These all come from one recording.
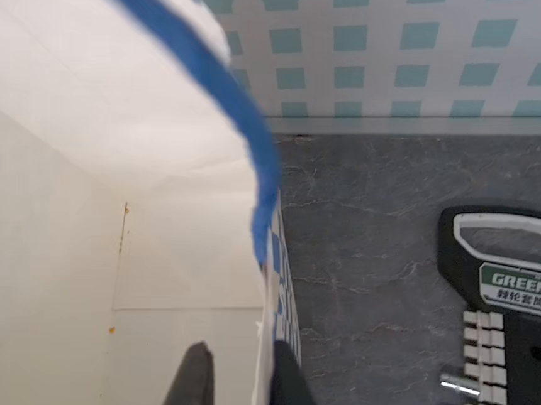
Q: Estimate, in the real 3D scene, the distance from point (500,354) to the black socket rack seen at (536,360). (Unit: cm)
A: 2.3
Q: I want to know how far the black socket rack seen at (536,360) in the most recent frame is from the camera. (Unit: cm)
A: 33.2
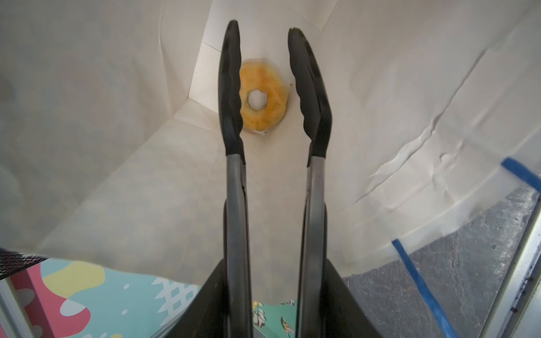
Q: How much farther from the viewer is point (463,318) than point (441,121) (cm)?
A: 15.1
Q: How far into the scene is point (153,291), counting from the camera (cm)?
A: 66.7
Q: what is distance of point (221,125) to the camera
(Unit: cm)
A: 9.0
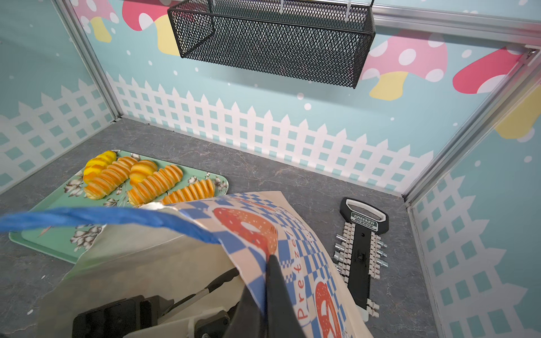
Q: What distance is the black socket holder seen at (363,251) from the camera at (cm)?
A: 46.1
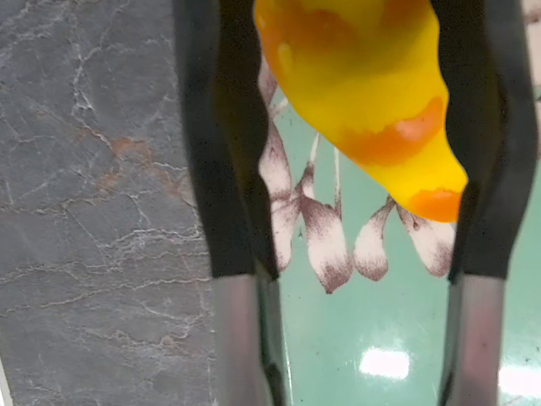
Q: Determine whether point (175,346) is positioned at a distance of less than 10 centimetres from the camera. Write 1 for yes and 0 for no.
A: 0
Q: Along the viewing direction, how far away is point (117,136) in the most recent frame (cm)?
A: 21.1
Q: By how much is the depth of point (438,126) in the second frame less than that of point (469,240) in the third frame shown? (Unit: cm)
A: 31.6
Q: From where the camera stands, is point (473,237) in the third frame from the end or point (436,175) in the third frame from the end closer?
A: point (436,175) in the third frame from the end
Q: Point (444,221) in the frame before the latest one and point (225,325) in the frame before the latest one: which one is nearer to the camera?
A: point (225,325) in the frame before the latest one
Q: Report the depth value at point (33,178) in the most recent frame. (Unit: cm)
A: 23.0
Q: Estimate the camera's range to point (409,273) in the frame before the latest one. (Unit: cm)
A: 45.1
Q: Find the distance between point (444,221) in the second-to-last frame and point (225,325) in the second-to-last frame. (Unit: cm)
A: 59.2
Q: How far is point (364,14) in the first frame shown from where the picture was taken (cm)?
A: 35.4
